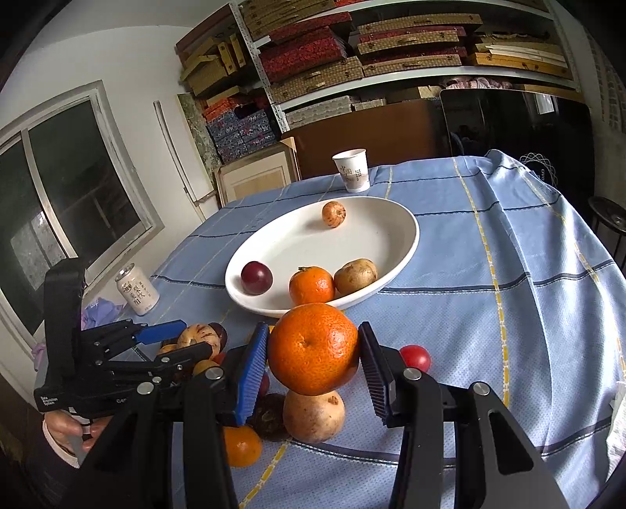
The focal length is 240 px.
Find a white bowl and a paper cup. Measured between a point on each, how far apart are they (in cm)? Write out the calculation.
White bowl: pixel (379, 230), depth ~ 33.2 cm
Paper cup: pixel (351, 163), depth ~ 45.7 cm
Difference across the image ~ 16.1 cm
Depth difference = 45.7 - 33.2 = 12.5 cm
Distance = sqrt(difference across the image**2 + depth difference**2) = sqrt(16.1**2 + 12.5**2) = 20.4 cm
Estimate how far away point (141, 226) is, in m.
1.220
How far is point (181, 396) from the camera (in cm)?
6.5
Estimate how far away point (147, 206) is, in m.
1.213
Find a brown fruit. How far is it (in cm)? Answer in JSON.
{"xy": [313, 419], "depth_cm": 12.9}
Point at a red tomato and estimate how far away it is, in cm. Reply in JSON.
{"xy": [416, 356], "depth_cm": 15.6}
